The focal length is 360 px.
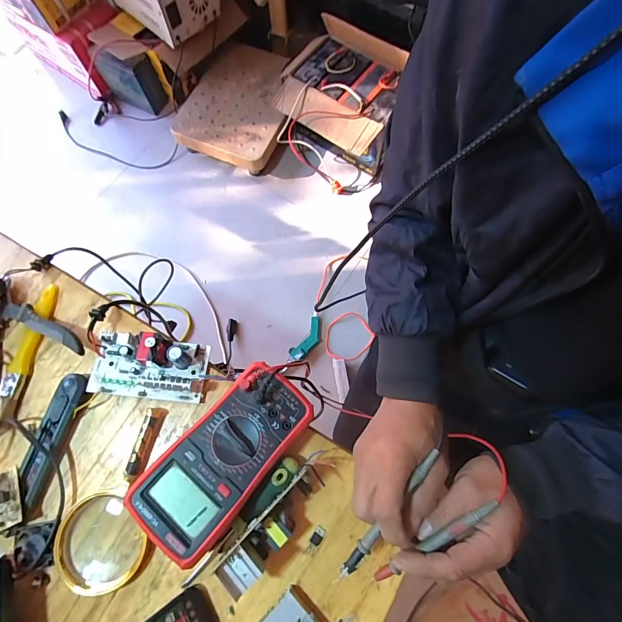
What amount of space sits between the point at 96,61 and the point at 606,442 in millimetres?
1447

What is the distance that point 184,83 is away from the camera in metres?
1.164

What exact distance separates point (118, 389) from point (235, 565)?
0.709ft

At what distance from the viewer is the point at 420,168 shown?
0.304 metres

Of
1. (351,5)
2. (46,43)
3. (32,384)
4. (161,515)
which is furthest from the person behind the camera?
(46,43)

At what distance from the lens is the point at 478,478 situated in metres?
0.330

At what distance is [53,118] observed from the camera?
118.2 cm

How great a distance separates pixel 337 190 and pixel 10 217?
983 millimetres

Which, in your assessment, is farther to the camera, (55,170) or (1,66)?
(1,66)

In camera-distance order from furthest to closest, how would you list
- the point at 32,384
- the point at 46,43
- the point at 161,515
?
the point at 46,43
the point at 32,384
the point at 161,515

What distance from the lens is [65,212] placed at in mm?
1073

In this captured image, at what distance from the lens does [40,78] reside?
4.001 feet

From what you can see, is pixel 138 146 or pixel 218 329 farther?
pixel 138 146

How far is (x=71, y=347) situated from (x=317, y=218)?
31.63 inches

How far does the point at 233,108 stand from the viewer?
1086mm

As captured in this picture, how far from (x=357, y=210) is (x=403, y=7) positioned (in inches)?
19.36

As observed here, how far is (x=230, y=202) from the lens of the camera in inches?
43.55

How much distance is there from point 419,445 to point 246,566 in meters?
0.185

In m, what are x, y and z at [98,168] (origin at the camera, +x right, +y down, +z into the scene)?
(-0.669, -0.446, 1.132)

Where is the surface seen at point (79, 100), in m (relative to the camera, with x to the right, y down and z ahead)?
(-0.758, -0.689, 1.179)

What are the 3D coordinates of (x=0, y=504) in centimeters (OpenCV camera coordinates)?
(-30.5, 19.0, 35.4)

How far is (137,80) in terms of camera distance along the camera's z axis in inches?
42.86

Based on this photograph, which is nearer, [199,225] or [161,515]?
[161,515]
